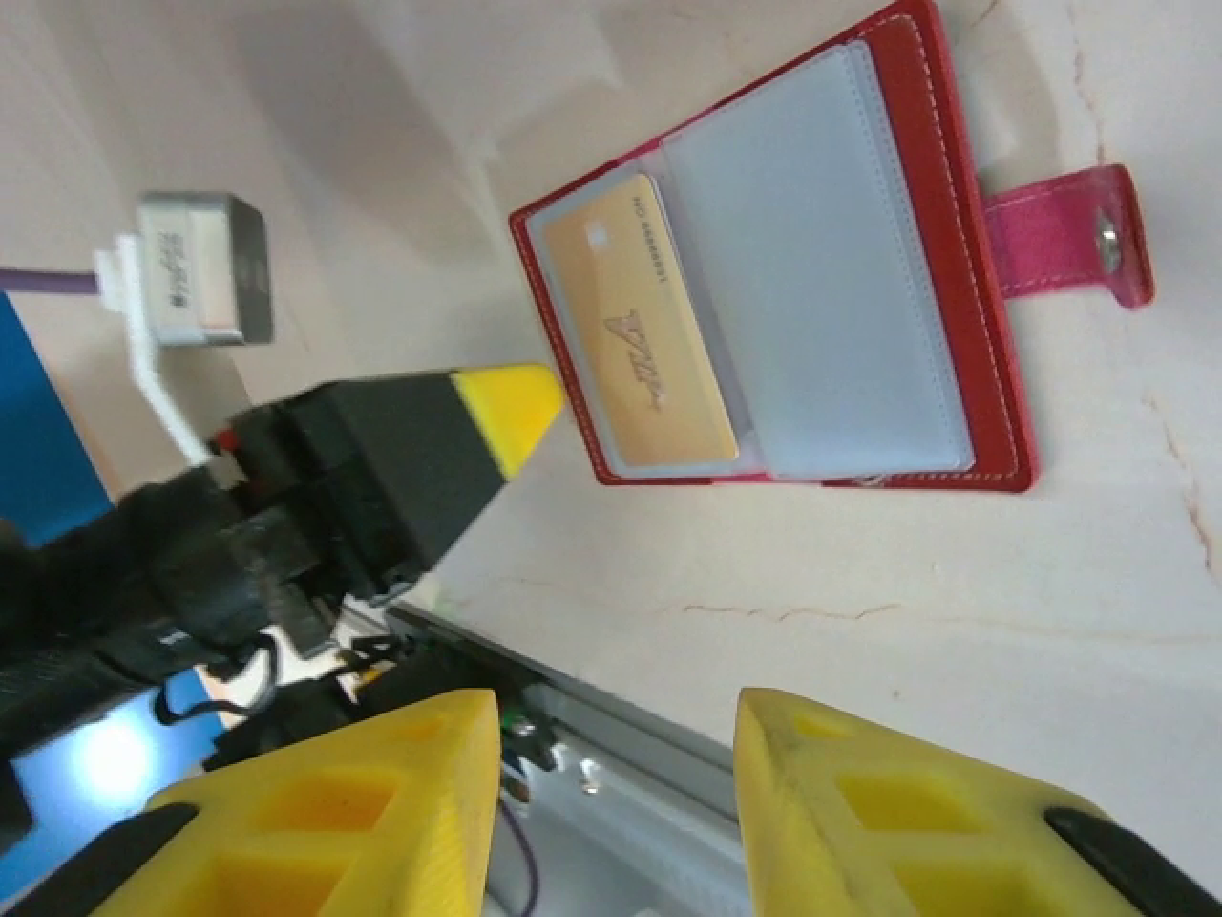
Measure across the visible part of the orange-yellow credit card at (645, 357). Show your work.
Actual size ≈ 8.4 cm
Edges: (596, 200), (679, 462)
Apparent size = √((679 − 596)² + (462 − 200)²) = 275 px
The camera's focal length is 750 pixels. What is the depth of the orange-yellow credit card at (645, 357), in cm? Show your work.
Depth = focal length × actual size / apparent size = 750 × 8.4 / 275 = 22.9 cm
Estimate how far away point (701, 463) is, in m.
0.233
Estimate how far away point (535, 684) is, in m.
0.426
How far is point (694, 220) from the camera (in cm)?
19.3
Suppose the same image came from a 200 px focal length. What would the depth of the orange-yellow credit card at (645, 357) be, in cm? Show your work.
Depth = focal length × actual size / apparent size = 200 × 8.4 / 275 = 6.1 cm
